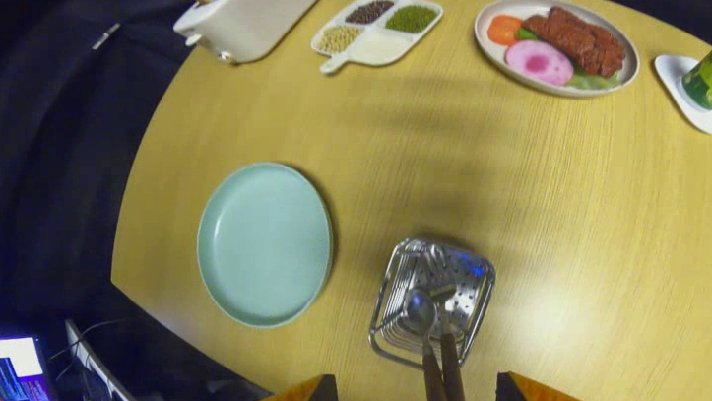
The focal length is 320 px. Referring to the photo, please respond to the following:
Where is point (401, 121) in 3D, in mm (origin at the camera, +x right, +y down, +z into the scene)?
(47, -104, 356)

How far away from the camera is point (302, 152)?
0.39m

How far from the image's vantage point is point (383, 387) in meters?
0.28

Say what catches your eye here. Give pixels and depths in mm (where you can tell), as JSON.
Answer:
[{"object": "wire cutlery holder", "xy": [432, 300]}, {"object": "tabletop", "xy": [617, 227], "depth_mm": 236}]

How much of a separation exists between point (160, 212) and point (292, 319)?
348 millimetres

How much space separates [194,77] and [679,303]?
0.88 metres

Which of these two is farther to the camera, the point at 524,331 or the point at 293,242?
the point at 293,242

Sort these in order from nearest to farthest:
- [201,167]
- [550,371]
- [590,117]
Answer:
[550,371]
[590,117]
[201,167]

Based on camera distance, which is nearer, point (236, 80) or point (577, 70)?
point (577, 70)

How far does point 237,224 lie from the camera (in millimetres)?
397

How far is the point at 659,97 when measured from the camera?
245mm

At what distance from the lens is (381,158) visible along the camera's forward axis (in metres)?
0.35

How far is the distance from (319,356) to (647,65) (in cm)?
59.4

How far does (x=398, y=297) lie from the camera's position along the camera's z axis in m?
0.28

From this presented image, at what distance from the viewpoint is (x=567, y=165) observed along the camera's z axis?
10.75 inches

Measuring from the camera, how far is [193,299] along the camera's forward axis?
0.41 meters

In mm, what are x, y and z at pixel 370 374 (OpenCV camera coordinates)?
(8, 204, 288)

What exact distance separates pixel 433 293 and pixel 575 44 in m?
0.36
